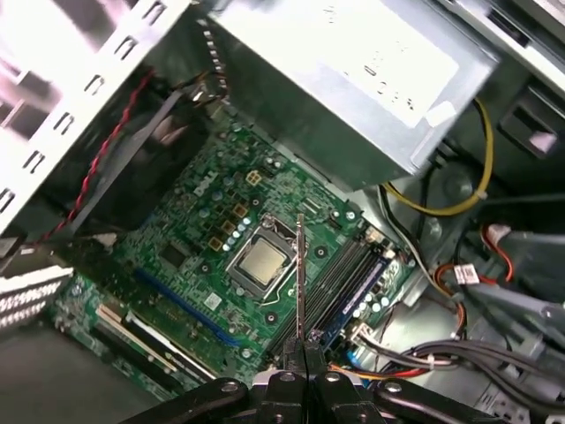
Query: Camera-to-CPU socket seen at 258,263 range? Answer in cm.
Result: 31.3
Query: checking depth order, the spot at pixel 448,376 or the spot at pixel 411,173 nearer the camera?
Result: spot at pixel 411,173
Query: Which sits closer to the camera, the spot at pixel 464,291 or the spot at pixel 418,85, in this frame?
Result: spot at pixel 418,85
Query: Could you check if the spot at pixel 298,30 is closer to the camera than 8 cm?
Result: Nope
Query: Estimate the distance from the camera to the spot at pixel 374,273. Answer in cm.
Result: 30.6
